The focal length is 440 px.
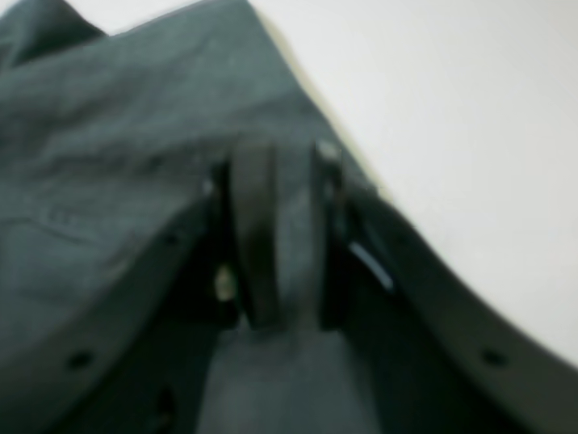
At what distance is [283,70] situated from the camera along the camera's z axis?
6.94 inches

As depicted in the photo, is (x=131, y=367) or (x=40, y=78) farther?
(x=40, y=78)

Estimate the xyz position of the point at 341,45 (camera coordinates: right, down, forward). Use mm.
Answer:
(21, -70, 178)

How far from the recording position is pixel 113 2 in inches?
8.20

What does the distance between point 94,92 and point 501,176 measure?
158 mm

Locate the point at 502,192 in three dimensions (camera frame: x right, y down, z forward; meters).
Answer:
(0.073, -0.008, 0.150)

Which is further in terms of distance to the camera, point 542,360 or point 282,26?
point 282,26

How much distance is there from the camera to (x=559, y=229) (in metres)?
0.14

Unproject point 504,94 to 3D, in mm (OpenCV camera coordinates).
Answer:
(79, -45, 160)

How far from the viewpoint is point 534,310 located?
5.40 inches

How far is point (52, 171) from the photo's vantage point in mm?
175

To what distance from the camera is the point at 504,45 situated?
0.541ft

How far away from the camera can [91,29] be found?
0.20 m

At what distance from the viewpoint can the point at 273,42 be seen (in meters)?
0.18

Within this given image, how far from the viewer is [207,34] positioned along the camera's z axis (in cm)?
19.0

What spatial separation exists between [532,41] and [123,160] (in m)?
0.16

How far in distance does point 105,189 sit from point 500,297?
0.474 feet

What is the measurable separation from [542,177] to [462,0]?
0.08 m

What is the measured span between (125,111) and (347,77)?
0.09 m

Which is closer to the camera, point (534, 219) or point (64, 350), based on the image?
point (64, 350)

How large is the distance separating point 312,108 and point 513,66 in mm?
75
